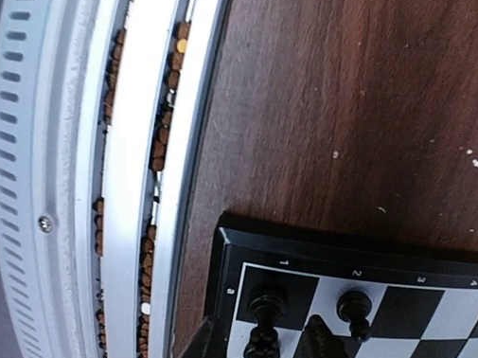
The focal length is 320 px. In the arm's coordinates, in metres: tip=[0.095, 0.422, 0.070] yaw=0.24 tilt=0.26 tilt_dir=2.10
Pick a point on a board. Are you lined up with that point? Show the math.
Board: at (455, 323)
Spot straight below the gripper: (268, 273)
Error right in the picture: about 0.097 m
Error up in the picture: about -0.038 m
Picture right, in the arm's axes = (cos(yaw), sin(yaw)) = (cos(0.24), sin(0.24)) = (0.971, 0.238)
Picture up, in the arm's axes = (-sin(yaw), cos(yaw)) = (-0.238, 0.971)
Move = error right * picture right + error up * picture up = 0.097 * (0.971, 0.238) + (-0.038) * (-0.238, 0.971) = (0.103, -0.014) m
Goal = tip + move = (0.095, 0.422) + (0.103, -0.014) = (0.198, 0.408) m
Length of the move = sqrt(0.103^2 + (-0.014)^2) = 0.104 m
Lined up (within 0.02 m)? 0.104 >= 0.02, so no
